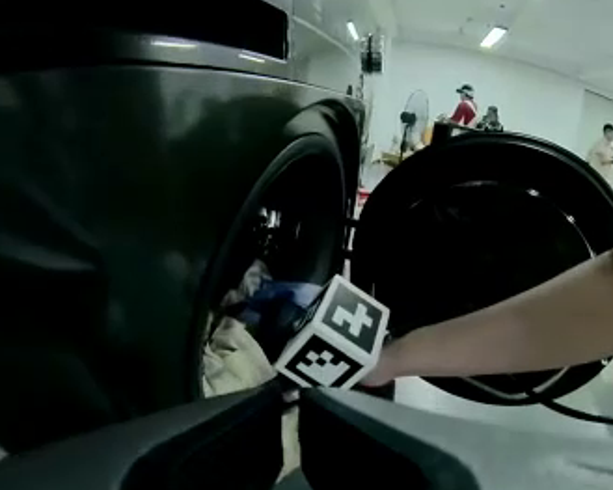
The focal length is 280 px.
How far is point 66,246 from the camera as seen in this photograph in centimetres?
7.9

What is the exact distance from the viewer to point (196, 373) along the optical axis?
0.181m

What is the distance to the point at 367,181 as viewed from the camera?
165.12 inches

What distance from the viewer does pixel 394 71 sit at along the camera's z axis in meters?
4.730

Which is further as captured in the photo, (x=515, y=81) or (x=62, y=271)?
(x=515, y=81)

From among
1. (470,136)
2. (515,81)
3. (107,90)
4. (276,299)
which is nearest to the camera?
(107,90)

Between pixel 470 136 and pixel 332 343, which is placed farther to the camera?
pixel 470 136

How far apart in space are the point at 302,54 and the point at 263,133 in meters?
0.073

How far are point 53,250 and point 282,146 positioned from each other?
0.541 feet

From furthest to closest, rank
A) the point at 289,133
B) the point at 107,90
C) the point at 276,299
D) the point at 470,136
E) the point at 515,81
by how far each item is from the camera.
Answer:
1. the point at 515,81
2. the point at 276,299
3. the point at 470,136
4. the point at 289,133
5. the point at 107,90

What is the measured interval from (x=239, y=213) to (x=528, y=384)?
52.6 centimetres

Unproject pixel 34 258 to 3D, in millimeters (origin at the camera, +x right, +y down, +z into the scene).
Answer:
(-88, 4, 69)

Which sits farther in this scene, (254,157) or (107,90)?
(254,157)

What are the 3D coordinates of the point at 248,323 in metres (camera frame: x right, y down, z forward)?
(-0.119, 0.163, 0.561)

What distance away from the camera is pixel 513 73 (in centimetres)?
404.6

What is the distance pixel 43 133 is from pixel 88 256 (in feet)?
0.154

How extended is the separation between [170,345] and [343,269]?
0.451 metres

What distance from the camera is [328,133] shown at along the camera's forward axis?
292 mm

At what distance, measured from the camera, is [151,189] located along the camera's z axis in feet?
0.357

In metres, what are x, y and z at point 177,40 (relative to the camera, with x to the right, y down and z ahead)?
(-0.051, -0.085, 0.094)

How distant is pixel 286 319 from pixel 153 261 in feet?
1.333

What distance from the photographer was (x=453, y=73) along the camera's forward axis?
173.70 inches

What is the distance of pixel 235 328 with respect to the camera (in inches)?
15.18
